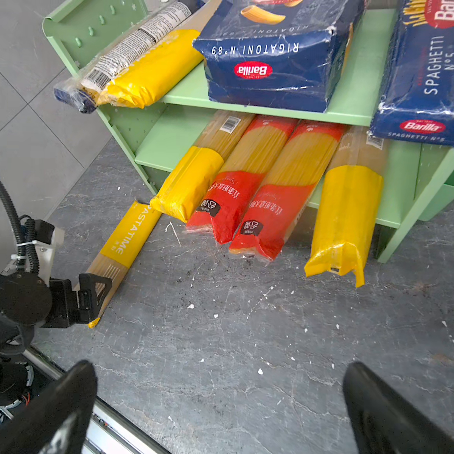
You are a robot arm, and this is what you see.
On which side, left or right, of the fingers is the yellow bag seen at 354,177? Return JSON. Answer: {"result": "right"}
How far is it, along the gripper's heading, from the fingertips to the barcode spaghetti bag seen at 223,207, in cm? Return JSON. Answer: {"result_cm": 28.0}
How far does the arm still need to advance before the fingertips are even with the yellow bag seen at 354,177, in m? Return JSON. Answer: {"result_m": 0.281}
